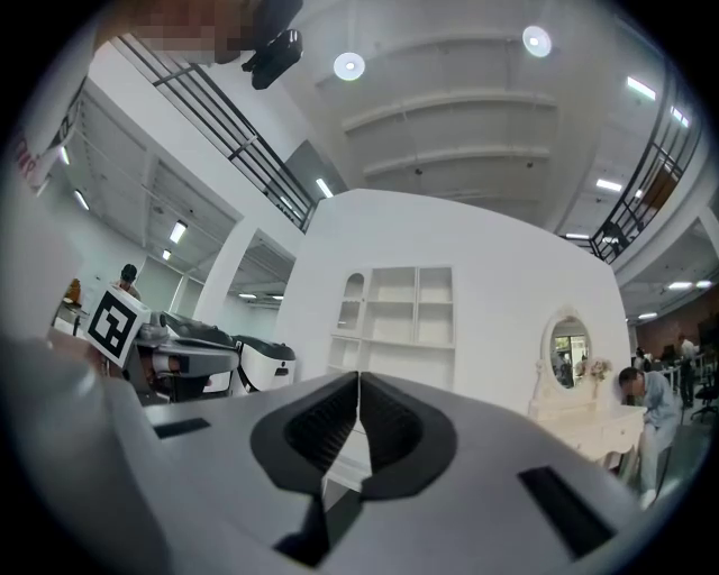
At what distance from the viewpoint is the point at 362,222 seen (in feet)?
7.297

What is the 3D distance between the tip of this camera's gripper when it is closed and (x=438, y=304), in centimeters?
123.6

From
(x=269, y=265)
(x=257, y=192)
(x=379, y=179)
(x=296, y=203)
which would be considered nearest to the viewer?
(x=257, y=192)

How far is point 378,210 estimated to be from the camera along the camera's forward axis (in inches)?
87.18

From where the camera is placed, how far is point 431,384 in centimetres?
115.1

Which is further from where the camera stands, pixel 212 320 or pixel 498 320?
pixel 212 320

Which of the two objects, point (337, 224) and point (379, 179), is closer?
point (337, 224)

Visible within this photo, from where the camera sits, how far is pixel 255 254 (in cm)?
275.8

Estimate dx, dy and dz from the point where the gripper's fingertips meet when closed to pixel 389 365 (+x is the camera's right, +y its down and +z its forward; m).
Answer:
(0.238, 0.604, 1.239)

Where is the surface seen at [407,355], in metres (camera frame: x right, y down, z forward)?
(0.377, 0.563, 1.326)

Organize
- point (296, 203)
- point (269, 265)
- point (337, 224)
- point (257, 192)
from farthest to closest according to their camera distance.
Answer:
point (269, 265)
point (296, 203)
point (337, 224)
point (257, 192)

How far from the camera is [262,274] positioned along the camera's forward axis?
12.565 ft

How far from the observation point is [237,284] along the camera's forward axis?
17.035 ft

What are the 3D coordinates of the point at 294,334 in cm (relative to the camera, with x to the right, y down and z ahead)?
(-78.9, 54.5, 187.7)

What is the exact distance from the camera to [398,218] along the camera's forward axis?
6.570 ft

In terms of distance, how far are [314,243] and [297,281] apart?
65.0cm

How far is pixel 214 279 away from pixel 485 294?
2597 millimetres

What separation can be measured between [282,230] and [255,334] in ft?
14.965

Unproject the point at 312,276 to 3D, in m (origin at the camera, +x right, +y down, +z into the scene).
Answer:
(-0.638, -0.144, 2.146)

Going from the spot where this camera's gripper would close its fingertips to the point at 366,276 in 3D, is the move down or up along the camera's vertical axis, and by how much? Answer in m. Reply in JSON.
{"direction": "up", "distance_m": 0.152}

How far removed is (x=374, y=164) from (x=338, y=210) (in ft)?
10.977

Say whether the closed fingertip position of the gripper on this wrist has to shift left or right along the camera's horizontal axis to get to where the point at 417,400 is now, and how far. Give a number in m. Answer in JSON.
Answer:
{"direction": "right", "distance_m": 0.034}

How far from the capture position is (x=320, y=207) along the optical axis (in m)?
2.909

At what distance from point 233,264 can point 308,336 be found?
117.9 cm

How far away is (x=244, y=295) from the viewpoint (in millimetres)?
5513

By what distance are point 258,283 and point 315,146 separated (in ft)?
13.164
